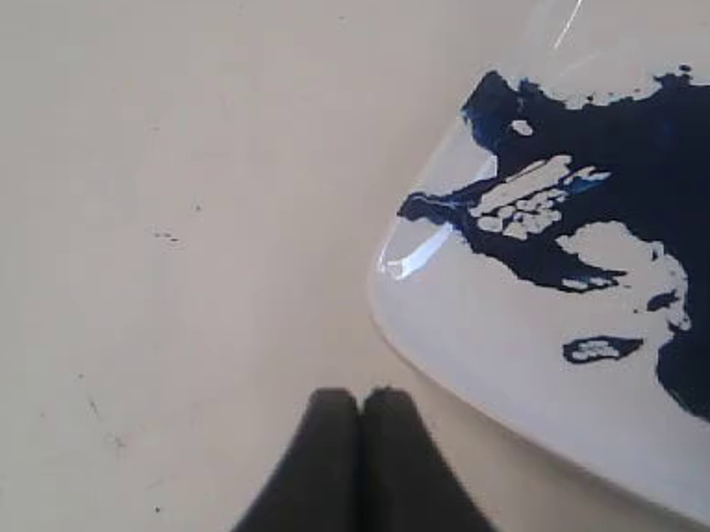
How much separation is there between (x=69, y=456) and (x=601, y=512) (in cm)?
15.0

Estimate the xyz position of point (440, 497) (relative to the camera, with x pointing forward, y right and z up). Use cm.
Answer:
(9.0, 0.8, -2.2)

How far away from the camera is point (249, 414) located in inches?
10.77

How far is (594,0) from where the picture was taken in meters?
0.373

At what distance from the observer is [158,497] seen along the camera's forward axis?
0.259 meters

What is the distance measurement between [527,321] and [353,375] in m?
0.056

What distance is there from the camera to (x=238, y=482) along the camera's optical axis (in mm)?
259

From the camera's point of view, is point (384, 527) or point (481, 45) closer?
point (384, 527)

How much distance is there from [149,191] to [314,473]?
260mm

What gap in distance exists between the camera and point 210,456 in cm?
26.6

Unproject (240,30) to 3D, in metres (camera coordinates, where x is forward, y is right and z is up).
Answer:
(0.404, -0.052, 0.106)

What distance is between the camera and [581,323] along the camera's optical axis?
27.9 centimetres

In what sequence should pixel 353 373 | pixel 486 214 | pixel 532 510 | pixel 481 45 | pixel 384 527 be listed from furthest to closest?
pixel 481 45
pixel 486 214
pixel 353 373
pixel 532 510
pixel 384 527

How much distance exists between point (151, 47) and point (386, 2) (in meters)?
0.108

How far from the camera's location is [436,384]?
0.897ft

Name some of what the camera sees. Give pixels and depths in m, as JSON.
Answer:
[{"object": "plate", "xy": [538, 367], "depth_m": 0.271}]

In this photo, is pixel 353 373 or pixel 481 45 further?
pixel 481 45

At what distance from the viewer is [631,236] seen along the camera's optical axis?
0.299 meters
